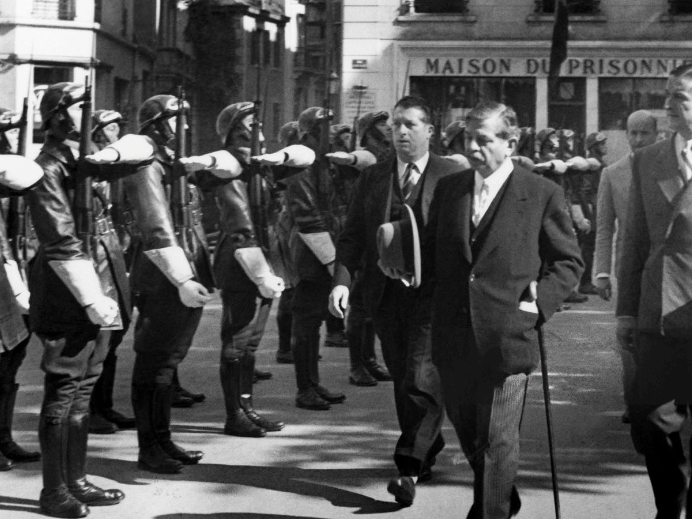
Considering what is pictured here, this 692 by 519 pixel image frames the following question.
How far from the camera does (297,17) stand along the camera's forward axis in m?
53.1

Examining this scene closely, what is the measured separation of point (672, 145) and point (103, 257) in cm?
262

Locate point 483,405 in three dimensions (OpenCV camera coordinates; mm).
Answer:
(529, 564, 6441)

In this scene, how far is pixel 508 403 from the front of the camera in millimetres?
6431

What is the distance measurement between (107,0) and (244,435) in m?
27.3

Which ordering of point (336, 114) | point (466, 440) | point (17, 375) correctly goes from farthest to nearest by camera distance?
point (336, 114)
point (17, 375)
point (466, 440)

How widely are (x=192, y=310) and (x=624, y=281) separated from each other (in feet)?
8.22

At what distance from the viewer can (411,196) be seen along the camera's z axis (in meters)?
8.16

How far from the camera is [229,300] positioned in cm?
989

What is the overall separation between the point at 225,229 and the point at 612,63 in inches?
896

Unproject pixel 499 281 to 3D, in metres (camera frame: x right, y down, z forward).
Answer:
(0.60, 0.09, 6.47)

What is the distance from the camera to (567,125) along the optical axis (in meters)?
31.6

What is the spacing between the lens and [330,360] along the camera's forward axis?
13327mm

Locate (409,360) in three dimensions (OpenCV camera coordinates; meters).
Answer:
(0.30, 0.47, 7.83)

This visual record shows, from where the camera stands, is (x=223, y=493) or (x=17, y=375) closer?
(x=223, y=493)

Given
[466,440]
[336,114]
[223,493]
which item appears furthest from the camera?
[336,114]

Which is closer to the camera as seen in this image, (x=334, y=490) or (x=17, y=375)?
(x=334, y=490)

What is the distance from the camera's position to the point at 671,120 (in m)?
6.93

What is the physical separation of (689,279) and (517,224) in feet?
2.49

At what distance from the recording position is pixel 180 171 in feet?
28.7

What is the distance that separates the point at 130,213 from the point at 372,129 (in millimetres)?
4016

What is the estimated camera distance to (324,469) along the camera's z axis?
8.64 meters

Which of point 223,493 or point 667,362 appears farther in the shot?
point 223,493
